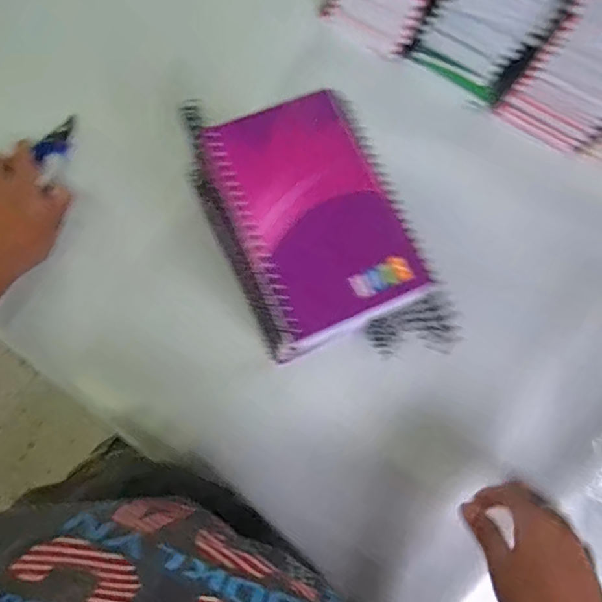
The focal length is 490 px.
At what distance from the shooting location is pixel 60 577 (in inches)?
8.00

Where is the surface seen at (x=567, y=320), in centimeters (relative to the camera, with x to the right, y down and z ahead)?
(25.6, 1.8, 47.3)

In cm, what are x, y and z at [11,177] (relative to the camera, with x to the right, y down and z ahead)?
(-26.1, -11.2, 44.4)

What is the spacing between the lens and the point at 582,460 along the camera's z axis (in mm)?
416

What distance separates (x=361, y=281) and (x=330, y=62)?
1.301 feet

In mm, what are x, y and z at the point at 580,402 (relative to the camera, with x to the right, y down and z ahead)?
(247, 90, 435)

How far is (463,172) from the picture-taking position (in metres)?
0.56

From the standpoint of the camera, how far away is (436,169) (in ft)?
1.85

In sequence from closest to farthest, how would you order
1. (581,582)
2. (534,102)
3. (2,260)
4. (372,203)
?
(372,203) < (581,582) < (2,260) < (534,102)

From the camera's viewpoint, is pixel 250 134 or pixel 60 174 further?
pixel 60 174

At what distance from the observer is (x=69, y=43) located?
654mm

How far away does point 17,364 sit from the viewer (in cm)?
41.0

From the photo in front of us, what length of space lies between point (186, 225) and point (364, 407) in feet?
0.81

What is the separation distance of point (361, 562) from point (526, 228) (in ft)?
1.23

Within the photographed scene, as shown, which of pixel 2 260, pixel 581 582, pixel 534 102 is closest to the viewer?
pixel 581 582

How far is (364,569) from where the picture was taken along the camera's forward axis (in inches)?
16.65

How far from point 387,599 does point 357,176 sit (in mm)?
352

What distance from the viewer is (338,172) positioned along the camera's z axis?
27.6cm

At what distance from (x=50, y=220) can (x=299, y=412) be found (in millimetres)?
291

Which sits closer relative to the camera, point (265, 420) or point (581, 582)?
point (581, 582)

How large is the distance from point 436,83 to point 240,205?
38.0cm

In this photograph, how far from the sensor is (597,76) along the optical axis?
418 millimetres

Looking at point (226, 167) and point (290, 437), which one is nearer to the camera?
point (226, 167)
